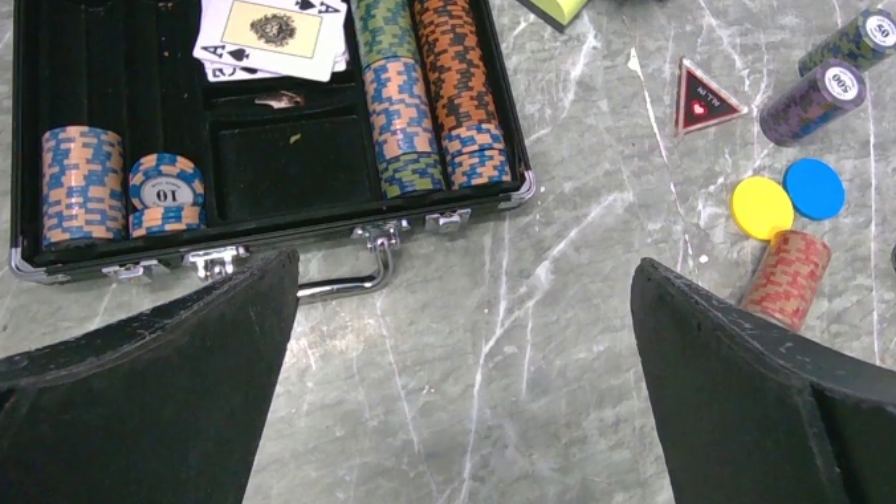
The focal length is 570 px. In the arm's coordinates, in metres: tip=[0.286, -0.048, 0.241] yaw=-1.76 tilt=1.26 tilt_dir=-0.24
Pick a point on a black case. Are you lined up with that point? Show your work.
Black case: at (19, 142)
Where the gripper would land if lowered vertically: (414, 353)
Offset right in the picture: about -0.233 m
Offset up in the picture: about 0.104 m
Picture right, in the arm's axes = (cos(yaw), sin(yaw)) = (cos(-1.76), sin(-1.76)) = (-0.188, -0.982)
Picture up, in the arm's axes = (-sin(yaw), cos(yaw)) = (0.982, -0.188)
Move = offset right * picture right + offset up * picture up = -0.233 * (-0.188, -0.982) + 0.104 * (0.982, -0.188) = (0.146, 0.209) m
Target = tip + move = (0.286, -0.048) + (0.146, 0.209) = (0.432, 0.161) m
Distance to move = sqrt(0.146^2 + 0.209^2) = 0.255 m
Lined up (within 0.02 m)? 0.255 >= 0.02, so no
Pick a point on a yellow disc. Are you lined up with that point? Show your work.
Yellow disc: at (762, 207)
Where the gripper would land if lowered vertically: (414, 353)
Offset right in the picture: about 0.255 m
Offset up in the picture: about 0.113 m
Picture right, in the arm's axes = (cos(yaw), sin(yaw)) = (cos(-1.76), sin(-1.76)) = (-0.188, -0.982)
Picture up, in the arm's axes = (-sin(yaw), cos(yaw)) = (0.982, -0.188)
Move = offset right * picture right + offset up * picture up = 0.255 * (-0.188, -0.982) + 0.113 * (0.982, -0.188) = (0.063, -0.272) m
Target = tip + move = (0.286, -0.048) + (0.063, -0.272) = (0.349, -0.320) m
Distance to move = sqrt(0.063^2 + (-0.272)^2) = 0.279 m
Lined up (within 0.02 m)? 0.279 >= 0.02, so no
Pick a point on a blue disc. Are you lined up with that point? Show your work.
Blue disc: at (815, 189)
Where the gripper would land if lowered vertically: (414, 353)
Offset right in the picture: about 0.303 m
Offset up in the picture: about 0.131 m
Picture right, in the arm's axes = (cos(yaw), sin(yaw)) = (cos(-1.76), sin(-1.76)) = (-0.188, -0.982)
Picture up, in the arm's axes = (-sin(yaw), cos(yaw)) = (0.982, -0.188)
Move = offset right * picture right + offset up * picture up = 0.303 * (-0.188, -0.982) + 0.131 * (0.982, -0.188) = (0.072, -0.322) m
Target = tip + move = (0.286, -0.048) + (0.072, -0.322) = (0.358, -0.370) m
Distance to move = sqrt(0.072^2 + (-0.322)^2) = 0.330 m
Lined up (within 0.02 m)? 0.330 >= 0.02, so no
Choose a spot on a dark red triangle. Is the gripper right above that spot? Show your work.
Dark red triangle: at (708, 98)
Where the gripper would land if lowered vertically: (414, 353)
Offset right in the picture: about 0.221 m
Offset up in the picture: about 0.202 m
Picture right, in the arm's axes = (cos(yaw), sin(yaw)) = (cos(-1.76), sin(-1.76)) = (-0.188, -0.982)
Picture up, in the arm's axes = (-sin(yaw), cos(yaw)) = (0.982, -0.188)
Move = offset right * picture right + offset up * picture up = 0.221 * (-0.188, -0.982) + 0.202 * (0.982, -0.188) = (0.157, -0.255) m
Target = tip + move = (0.286, -0.048) + (0.157, -0.255) = (0.443, -0.303) m
Distance to move = sqrt(0.157^2 + (-0.255)^2) = 0.299 m
Lined up (within 0.02 m)? 0.299 >= 0.02, so no
